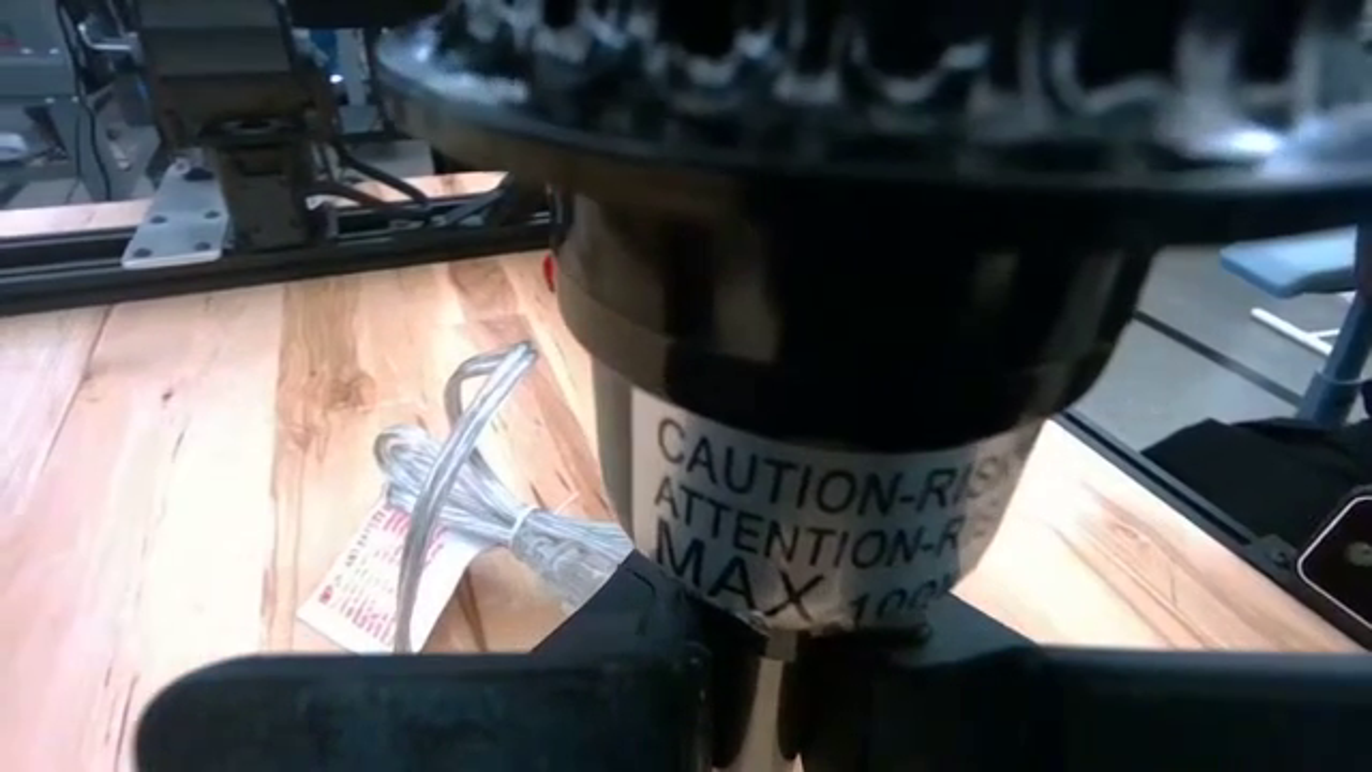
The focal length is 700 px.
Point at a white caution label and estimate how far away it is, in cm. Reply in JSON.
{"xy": [817, 537], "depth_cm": 5.9}
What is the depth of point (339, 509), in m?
0.267
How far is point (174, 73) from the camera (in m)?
0.352
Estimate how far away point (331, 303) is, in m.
0.391
